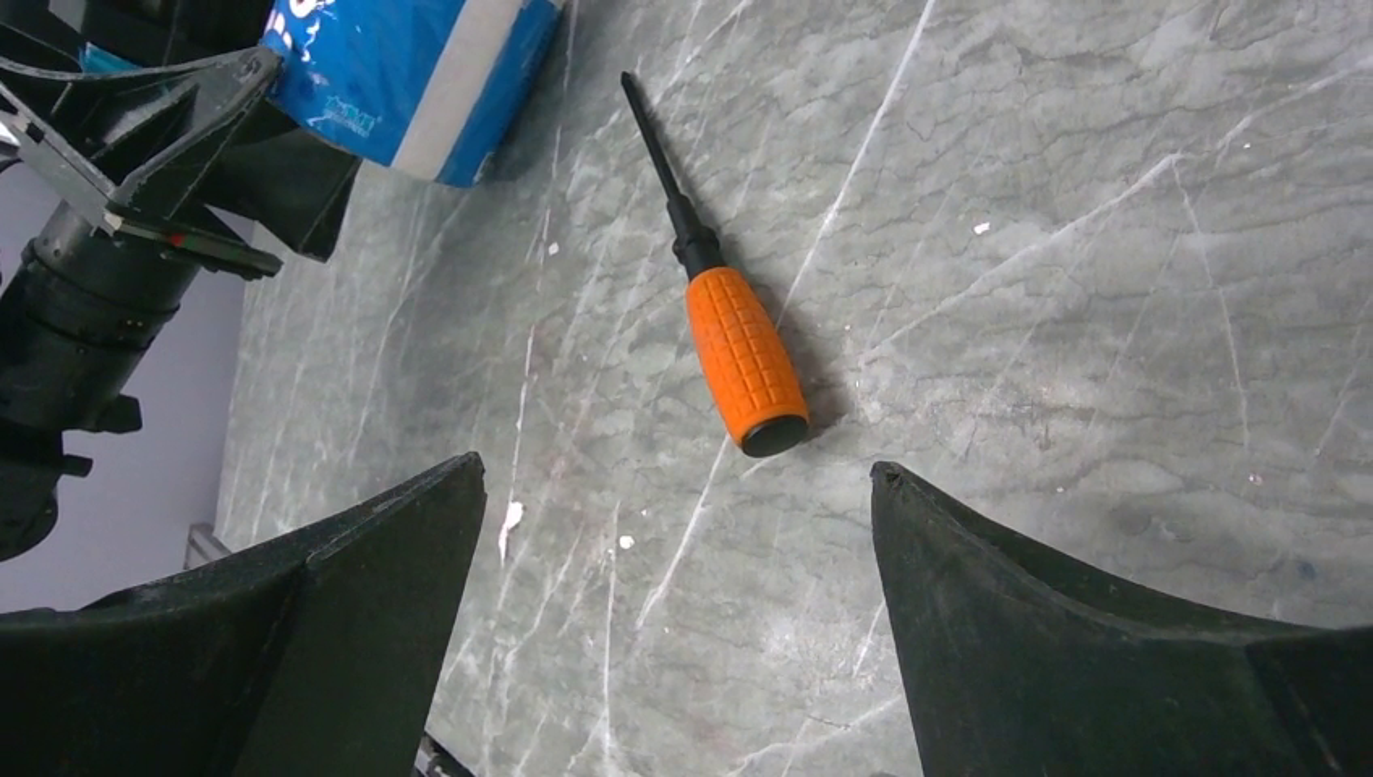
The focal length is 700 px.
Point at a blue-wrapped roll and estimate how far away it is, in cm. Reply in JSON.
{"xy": [407, 80], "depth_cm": 29.2}
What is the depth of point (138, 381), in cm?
67.0
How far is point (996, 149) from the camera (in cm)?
19.3
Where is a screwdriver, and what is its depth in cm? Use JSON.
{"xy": [745, 365], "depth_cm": 21.3}
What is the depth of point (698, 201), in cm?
27.0
